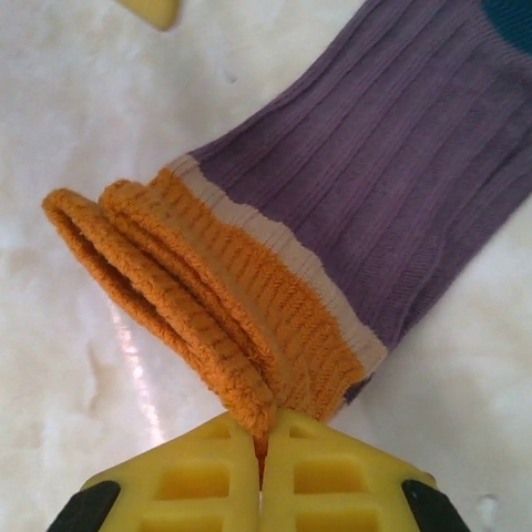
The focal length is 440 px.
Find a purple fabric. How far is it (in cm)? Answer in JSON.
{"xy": [405, 146], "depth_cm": 15.0}
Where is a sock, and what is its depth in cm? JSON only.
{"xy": [372, 213], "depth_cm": 14.8}
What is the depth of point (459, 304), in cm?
14.6
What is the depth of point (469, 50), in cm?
15.2
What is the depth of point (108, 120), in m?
0.186
